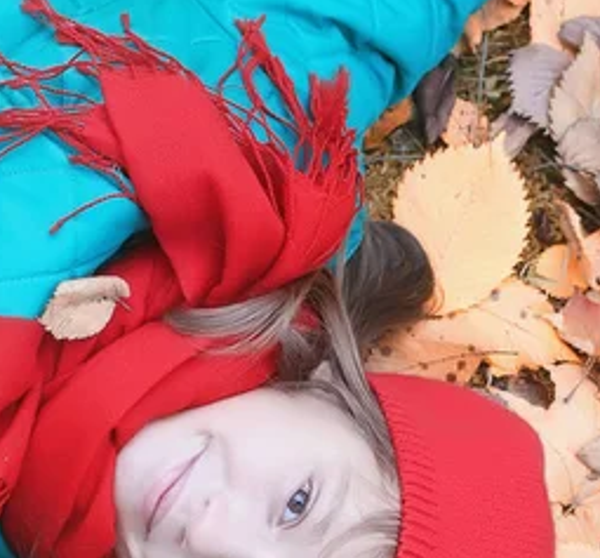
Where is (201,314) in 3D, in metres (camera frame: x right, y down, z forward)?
(-0.13, 0.05, 1.86)

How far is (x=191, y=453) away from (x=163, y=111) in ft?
1.44

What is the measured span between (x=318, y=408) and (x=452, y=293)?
441 millimetres

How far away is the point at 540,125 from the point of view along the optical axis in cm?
232

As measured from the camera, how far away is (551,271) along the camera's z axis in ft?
7.63

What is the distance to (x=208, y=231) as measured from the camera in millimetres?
1826

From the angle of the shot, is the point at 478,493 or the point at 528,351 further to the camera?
the point at 528,351

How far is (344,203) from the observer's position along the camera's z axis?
1866mm

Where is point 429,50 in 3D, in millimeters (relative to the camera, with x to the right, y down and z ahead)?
(197, -348, 2142)

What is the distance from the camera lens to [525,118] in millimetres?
2336

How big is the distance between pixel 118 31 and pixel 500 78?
2.42 feet

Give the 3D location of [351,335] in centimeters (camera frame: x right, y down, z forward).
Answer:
(7, 8, 197)

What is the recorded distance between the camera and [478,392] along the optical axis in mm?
2256

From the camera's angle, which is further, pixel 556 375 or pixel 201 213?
pixel 556 375

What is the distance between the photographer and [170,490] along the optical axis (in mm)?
1787

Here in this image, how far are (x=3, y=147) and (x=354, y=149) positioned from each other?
47 cm

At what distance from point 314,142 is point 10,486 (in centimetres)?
60

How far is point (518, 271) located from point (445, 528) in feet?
2.08

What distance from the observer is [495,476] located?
1.89 m

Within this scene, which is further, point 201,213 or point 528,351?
point 528,351

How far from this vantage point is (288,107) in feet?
6.25
